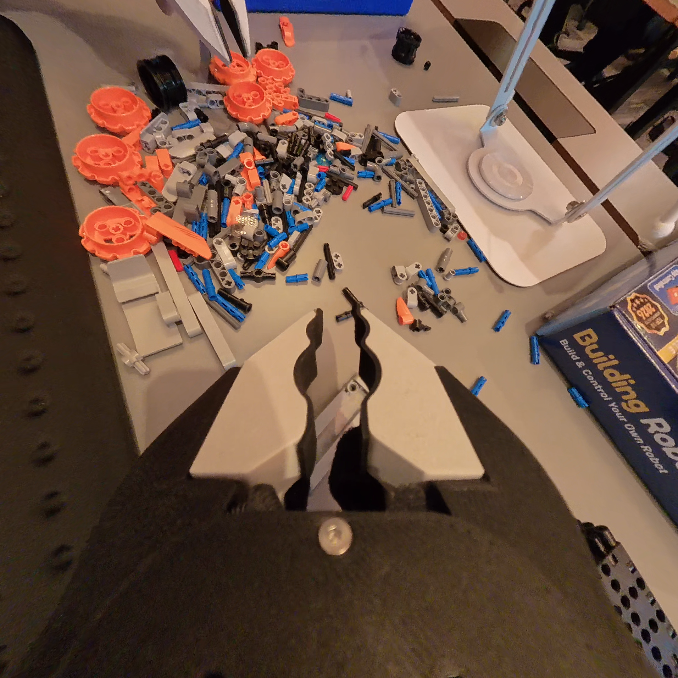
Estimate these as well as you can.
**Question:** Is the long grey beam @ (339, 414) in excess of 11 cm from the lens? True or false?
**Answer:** true

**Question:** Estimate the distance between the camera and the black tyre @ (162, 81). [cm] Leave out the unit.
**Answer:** 21.5

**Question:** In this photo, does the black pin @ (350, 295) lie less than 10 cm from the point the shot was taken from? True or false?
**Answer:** false

